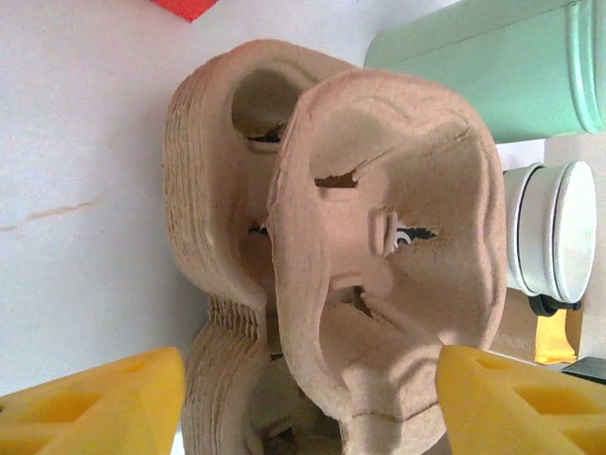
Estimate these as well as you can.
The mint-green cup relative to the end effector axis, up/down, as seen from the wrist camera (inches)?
Up: 2.6 in.
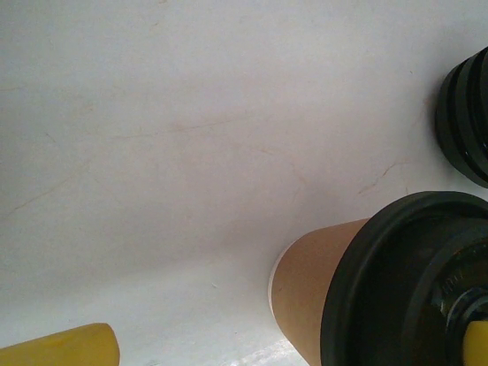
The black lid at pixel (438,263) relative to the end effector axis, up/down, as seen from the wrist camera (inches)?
Up: 0.8 in.
